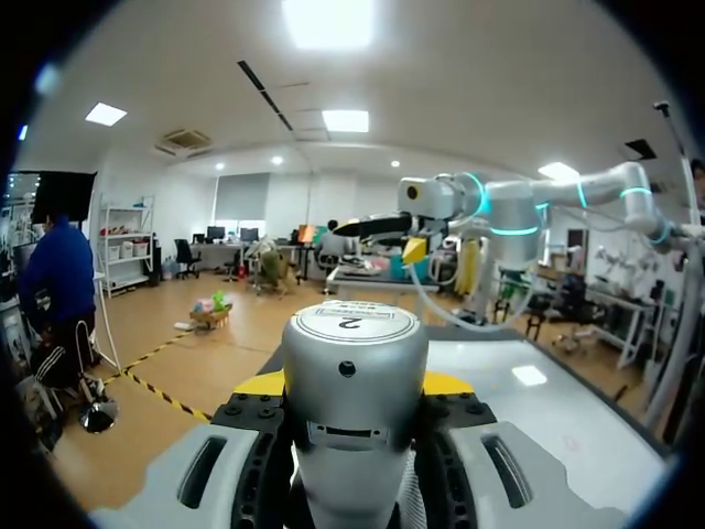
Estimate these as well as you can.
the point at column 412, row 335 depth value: 0.2 feet.
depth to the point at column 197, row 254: 15.0 feet.
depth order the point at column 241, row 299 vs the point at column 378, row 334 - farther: The point at column 241, row 299.
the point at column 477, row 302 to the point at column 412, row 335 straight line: 7.6 feet.
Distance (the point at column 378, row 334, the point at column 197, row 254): 19.4 feet.
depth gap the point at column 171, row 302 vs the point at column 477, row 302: 1.5 feet.
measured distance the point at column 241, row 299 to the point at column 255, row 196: 8.6 feet.
